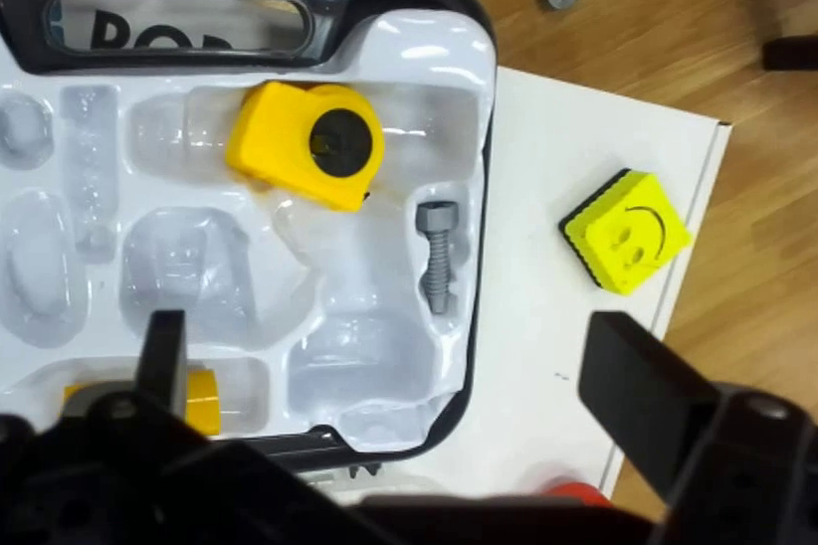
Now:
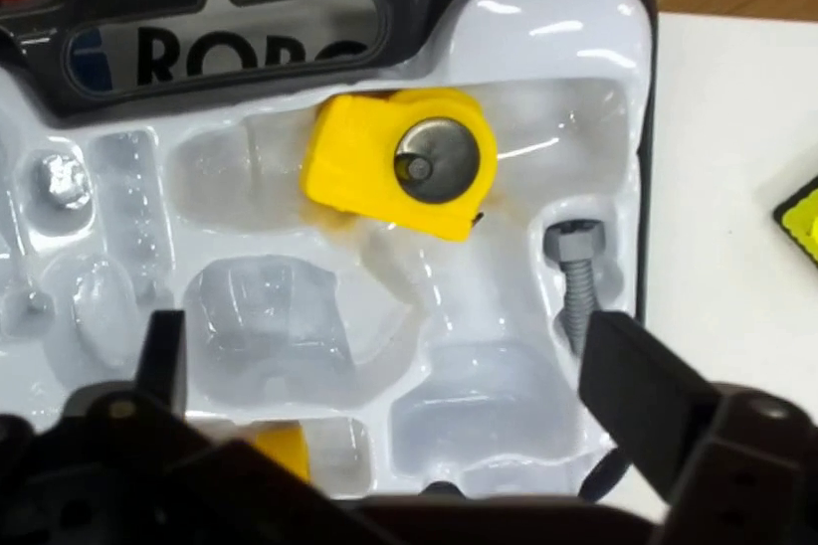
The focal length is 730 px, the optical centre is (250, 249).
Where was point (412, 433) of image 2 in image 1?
[303, 380]
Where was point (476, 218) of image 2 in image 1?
[365, 194]
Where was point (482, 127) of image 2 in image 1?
[374, 122]
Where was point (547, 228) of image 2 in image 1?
[418, 205]
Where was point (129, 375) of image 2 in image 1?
[57, 318]
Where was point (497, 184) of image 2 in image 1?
[382, 168]
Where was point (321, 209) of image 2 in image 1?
[244, 176]
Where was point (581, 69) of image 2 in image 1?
[450, 81]
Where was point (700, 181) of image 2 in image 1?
[512, 194]
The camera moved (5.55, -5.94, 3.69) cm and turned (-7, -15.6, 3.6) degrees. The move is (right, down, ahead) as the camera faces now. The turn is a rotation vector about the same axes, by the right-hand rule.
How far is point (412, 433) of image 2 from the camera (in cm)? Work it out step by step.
Match in image 1: (303, 380)
Lens distortion: small
Without the rotation = (303, 380) rotated by (7, 15.6, -3.6) degrees = (516, 284)
Disparity in y = 284 - 433 = -149 px
Pixels from centre = 284 - 249 = 35 px
Depth = (focal length * move down - pixels from centre * move ahead) / disparity = (730 * (-5.94) - 35 * 3.69) / (-149) = (-4336.2 - 129.15) / (-149) = -4465.35 / (-149) = 30.0 cm
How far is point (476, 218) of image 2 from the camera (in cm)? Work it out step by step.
Match in image 1: (365, 194)
Lens distortion: small
Without the rotation = (365, 194) rotated by (7, 15.6, -3.6) degrees = (581, 79)
Disparity in y = 79 - 218 = -139 px
Pixels from centre = 79 - 249 = -170 px
Depth = (focal length * move down - pixels from centre * move ahead) / disparity = (730 * (-5.94) - (-170) * 3.69) / (-139) = (-4336.2 - (-627.3)) / (-139) = -3708.9 / (-139) = 26.7 cm
